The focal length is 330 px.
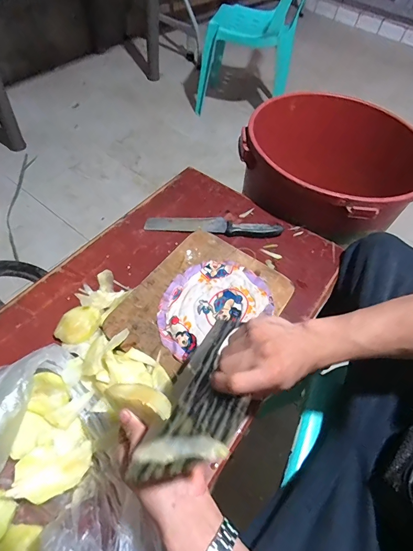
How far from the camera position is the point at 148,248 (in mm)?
680

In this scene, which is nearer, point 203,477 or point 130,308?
point 203,477

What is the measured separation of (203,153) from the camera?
1.54m

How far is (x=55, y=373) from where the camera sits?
1.544 ft

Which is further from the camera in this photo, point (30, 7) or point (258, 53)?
point (258, 53)

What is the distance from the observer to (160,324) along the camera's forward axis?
55.0 centimetres

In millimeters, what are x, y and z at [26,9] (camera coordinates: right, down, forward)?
(-945, -1397, 1729)

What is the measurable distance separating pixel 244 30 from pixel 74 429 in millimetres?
1751

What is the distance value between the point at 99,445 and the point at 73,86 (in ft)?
6.24

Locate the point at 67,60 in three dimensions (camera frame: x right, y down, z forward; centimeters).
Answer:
(-83.8, -130.1, 198.6)

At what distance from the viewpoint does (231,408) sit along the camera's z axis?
12.40 inches

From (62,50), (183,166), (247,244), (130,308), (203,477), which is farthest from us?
(62,50)

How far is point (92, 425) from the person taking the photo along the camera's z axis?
17.77 inches

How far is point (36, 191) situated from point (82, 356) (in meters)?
1.09

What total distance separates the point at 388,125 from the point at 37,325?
3.149 feet

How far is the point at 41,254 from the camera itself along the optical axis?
1155mm

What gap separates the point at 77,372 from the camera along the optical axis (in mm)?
483

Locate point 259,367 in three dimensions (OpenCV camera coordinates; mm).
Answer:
(53, 92, 330)

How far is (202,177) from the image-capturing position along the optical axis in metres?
0.81

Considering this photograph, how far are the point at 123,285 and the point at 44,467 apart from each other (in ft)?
1.00

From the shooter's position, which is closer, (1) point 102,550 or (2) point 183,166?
(1) point 102,550

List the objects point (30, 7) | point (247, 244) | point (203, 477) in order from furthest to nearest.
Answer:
1. point (30, 7)
2. point (247, 244)
3. point (203, 477)

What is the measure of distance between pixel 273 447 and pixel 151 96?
5.811 feet
